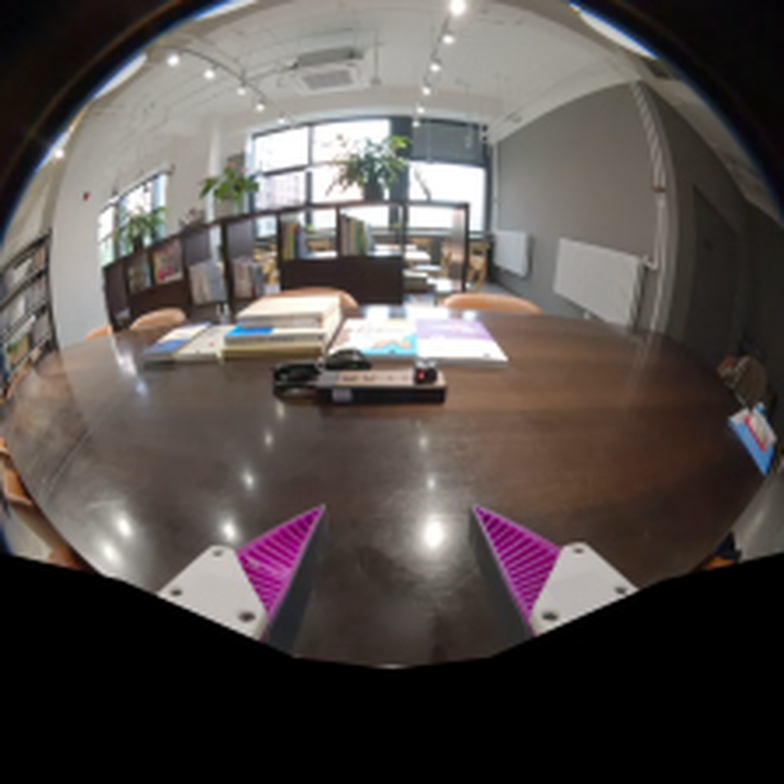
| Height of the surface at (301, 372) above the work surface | 2.4 cm |
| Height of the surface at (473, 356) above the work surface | 1.7 cm |
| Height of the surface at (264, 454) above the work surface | 0.0 cm |
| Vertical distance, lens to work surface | 27.9 cm |
